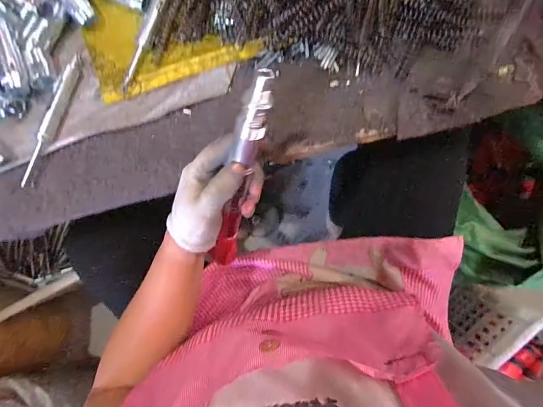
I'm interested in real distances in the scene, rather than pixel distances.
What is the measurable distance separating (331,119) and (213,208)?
16.5 centimetres

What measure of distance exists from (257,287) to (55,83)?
0.382 meters

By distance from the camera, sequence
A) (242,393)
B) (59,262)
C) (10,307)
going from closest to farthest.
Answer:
1. (242,393)
2. (10,307)
3. (59,262)

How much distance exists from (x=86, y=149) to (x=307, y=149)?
0.829 feet

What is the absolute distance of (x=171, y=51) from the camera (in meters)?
0.392

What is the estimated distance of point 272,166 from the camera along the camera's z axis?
95.4 cm

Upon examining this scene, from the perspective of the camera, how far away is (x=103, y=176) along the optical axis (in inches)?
16.17

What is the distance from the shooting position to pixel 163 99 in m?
0.397

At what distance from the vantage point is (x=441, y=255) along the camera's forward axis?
1.726ft

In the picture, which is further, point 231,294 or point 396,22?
point 231,294

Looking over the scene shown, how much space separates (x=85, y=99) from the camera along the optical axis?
0.405 meters

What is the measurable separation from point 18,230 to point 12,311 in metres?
0.427

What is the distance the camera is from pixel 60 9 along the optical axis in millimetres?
390

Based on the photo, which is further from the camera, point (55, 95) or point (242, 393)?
point (55, 95)

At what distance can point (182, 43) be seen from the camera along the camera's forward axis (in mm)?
390

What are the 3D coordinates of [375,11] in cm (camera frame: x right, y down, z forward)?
(10.6, -19.4, 36.2)

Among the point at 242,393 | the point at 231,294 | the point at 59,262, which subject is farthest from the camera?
the point at 59,262

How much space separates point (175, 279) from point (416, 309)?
0.765 ft

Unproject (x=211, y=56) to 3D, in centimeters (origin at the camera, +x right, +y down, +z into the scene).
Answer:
(-6.6, -16.0, 38.8)

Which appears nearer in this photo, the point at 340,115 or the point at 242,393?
the point at 242,393

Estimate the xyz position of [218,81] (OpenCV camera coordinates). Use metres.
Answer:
(-0.059, -0.135, 0.396)

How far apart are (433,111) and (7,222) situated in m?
0.500

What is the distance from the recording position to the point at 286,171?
956mm
